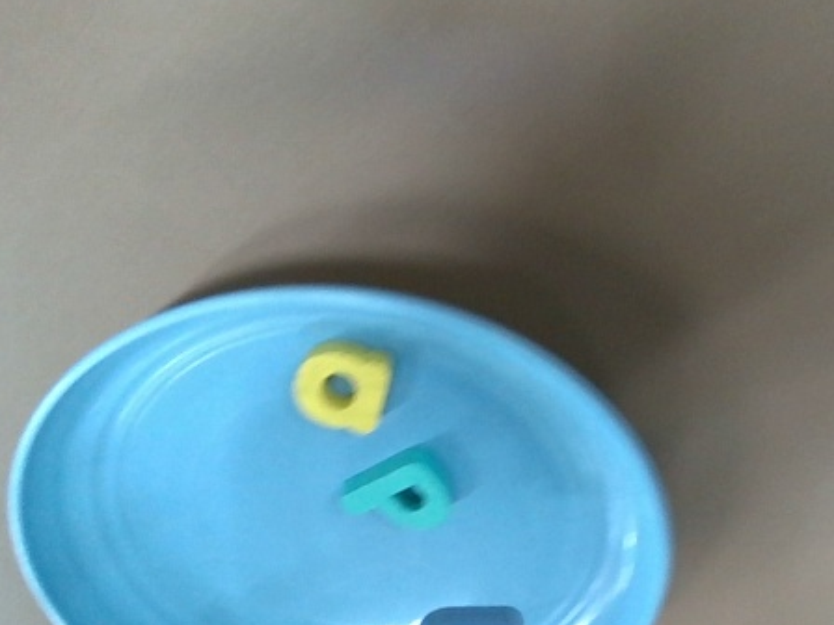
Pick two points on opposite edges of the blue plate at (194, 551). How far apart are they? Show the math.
Real size: about 18.5 cm
Opposite edges: (18, 549), (651, 466)
Size in pixels = sqrt((651 - 18)^2 + (549 - 466)^2) = 638 px
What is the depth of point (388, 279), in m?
0.195
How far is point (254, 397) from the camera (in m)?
0.205
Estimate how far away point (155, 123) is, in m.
0.172
